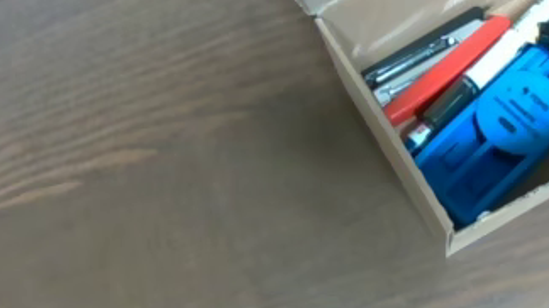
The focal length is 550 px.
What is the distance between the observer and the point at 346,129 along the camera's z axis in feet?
1.23

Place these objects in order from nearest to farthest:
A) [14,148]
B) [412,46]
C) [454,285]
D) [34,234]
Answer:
[454,285] → [412,46] → [34,234] → [14,148]

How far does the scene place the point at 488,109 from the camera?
326 mm

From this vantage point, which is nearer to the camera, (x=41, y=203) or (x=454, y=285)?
(x=454, y=285)

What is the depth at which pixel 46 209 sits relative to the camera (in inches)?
16.78

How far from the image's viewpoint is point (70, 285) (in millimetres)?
402

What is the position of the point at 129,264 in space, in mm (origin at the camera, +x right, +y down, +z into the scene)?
(-98, 77, 393)

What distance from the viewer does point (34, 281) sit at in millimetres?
411

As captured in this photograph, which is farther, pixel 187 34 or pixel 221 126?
pixel 187 34

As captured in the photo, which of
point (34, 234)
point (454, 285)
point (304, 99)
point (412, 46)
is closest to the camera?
point (454, 285)

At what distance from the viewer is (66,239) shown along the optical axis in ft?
1.36

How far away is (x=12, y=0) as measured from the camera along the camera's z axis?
49.8 cm

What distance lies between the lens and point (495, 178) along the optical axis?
1.062ft

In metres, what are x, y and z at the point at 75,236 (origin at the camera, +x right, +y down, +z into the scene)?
(-0.140, 0.059, 0.412)

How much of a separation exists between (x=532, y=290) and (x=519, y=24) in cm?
16.9

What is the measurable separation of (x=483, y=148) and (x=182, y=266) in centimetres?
21.3

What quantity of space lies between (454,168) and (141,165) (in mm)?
223

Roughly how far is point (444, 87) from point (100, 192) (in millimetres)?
256

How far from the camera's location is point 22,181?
0.44 meters

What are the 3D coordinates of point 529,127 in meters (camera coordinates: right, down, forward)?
(0.154, -0.016, 0.316)

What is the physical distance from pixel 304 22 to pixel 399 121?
10.8cm
